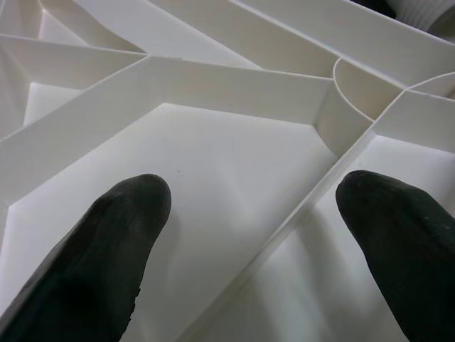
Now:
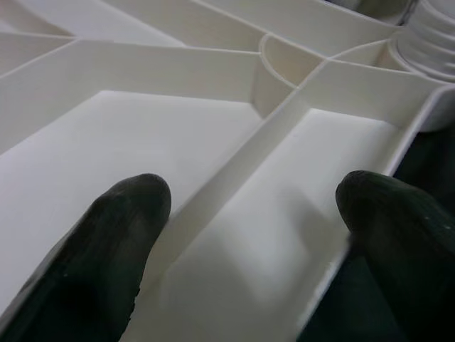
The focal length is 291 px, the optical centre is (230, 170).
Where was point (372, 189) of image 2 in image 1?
on the gripper
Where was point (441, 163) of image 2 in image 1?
out of view
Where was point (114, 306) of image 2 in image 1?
on the gripper
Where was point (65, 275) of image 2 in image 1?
on the gripper
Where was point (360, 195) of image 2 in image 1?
on the gripper
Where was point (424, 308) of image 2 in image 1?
on the gripper
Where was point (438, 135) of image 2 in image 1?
out of view
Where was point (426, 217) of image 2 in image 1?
on the gripper
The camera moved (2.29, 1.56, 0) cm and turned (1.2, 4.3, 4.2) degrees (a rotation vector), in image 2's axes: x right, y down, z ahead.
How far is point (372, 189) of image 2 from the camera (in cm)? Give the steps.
Match in image 1: it moves with the camera, so can't triangulate
Depth by eye ≈ 8.3 cm
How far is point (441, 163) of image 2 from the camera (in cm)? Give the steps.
Match in image 1: out of view, so can't triangulate
Depth by eye ≈ 14.3 cm
